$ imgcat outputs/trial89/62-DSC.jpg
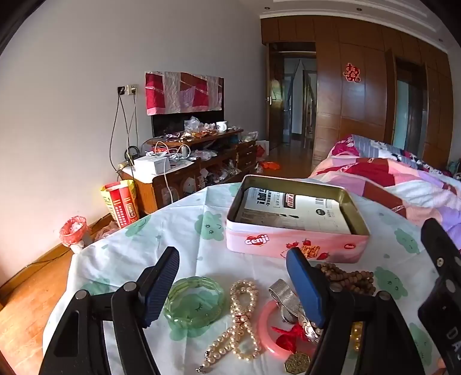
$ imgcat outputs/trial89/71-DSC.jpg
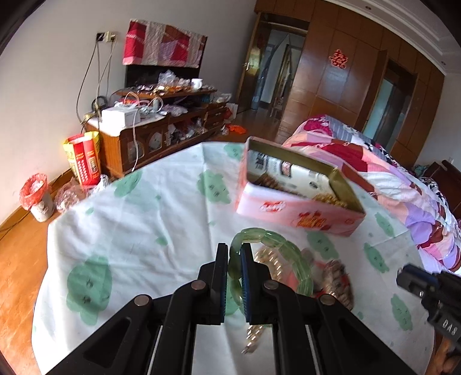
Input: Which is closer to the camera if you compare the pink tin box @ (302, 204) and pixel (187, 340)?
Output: pixel (187, 340)
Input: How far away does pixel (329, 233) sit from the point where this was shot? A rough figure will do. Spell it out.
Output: twenty-four centimetres
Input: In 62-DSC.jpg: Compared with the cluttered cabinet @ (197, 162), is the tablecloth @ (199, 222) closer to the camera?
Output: yes
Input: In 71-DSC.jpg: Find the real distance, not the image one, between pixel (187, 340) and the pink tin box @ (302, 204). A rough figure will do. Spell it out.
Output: twenty centimetres
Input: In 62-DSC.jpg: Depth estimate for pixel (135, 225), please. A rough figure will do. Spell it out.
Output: twenty-seven centimetres
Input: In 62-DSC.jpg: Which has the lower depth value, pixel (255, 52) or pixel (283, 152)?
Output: pixel (255, 52)
